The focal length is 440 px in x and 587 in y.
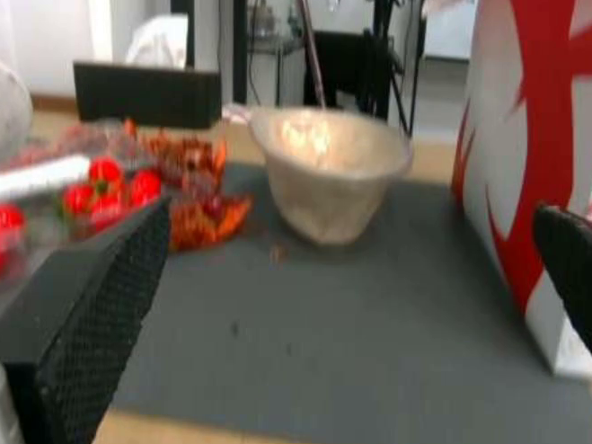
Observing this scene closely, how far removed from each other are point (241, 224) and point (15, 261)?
176mm

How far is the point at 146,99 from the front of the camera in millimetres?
742

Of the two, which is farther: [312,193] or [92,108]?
[92,108]

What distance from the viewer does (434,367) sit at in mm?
268

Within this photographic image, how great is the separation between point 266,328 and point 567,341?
183mm

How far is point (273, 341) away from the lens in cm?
28.2

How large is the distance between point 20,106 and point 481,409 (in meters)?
0.582

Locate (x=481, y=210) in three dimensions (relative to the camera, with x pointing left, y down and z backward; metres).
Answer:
(-0.167, -0.007, -0.389)

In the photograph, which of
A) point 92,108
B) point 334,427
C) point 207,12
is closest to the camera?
point 334,427

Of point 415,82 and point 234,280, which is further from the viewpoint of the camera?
point 415,82

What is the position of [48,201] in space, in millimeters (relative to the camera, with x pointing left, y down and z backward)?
(237, -15, -428)

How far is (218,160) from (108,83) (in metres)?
0.301

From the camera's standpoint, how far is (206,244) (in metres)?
0.382

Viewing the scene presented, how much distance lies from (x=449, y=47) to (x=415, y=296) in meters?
2.369

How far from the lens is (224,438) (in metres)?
0.219

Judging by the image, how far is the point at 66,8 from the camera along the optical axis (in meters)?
0.788

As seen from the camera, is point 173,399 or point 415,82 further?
point 415,82

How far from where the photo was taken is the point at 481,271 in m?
0.372

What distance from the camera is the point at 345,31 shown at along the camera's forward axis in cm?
275.6

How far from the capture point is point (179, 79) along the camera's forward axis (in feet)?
2.392

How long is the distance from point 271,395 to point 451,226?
0.906 feet

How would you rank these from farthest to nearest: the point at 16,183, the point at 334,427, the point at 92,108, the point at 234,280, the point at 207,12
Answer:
1. the point at 207,12
2. the point at 92,108
3. the point at 16,183
4. the point at 234,280
5. the point at 334,427

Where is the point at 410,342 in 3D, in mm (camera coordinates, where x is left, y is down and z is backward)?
(-75, 60, -287)
